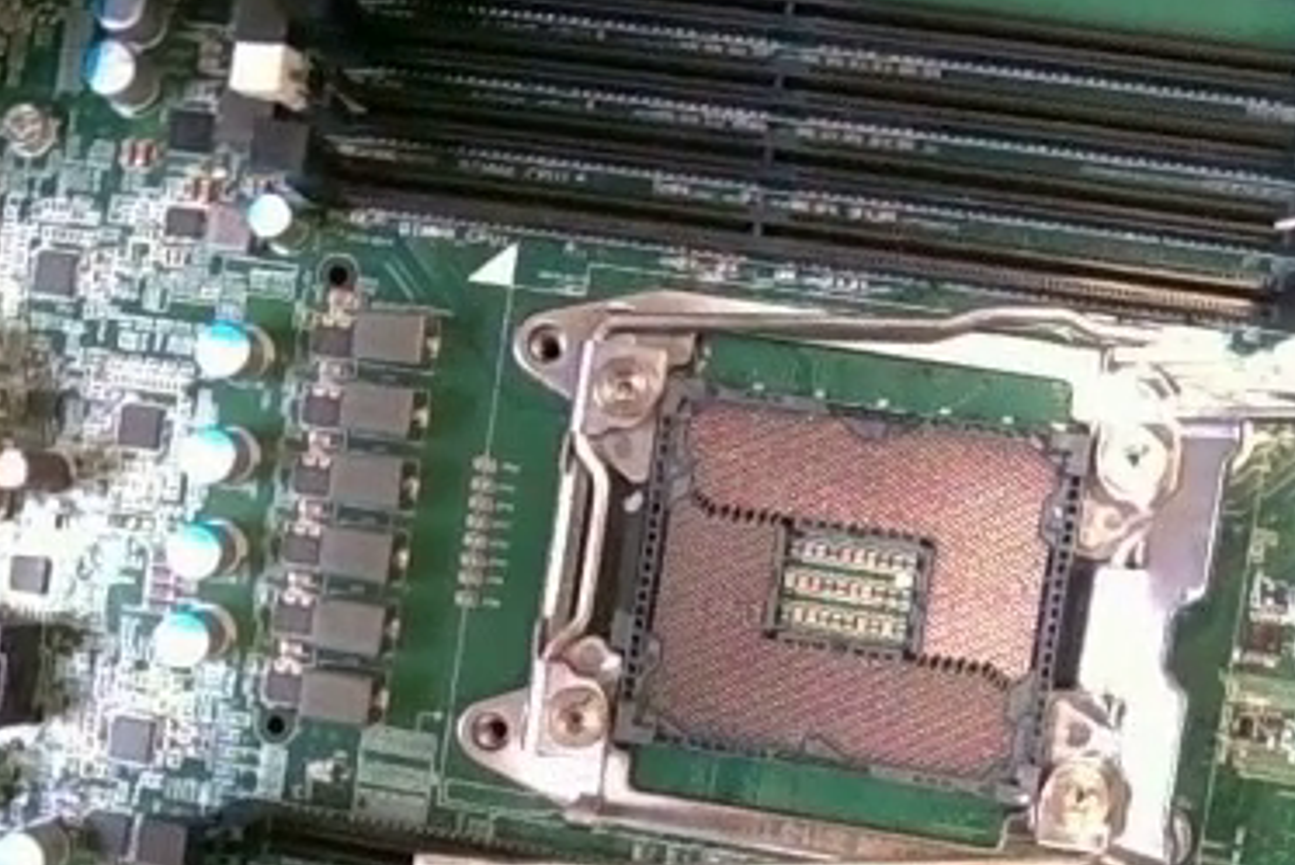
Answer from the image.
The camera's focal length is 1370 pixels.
Q1. How far off is the socket at (828, 574) from the board at (50, 244)?
A1. 125 mm

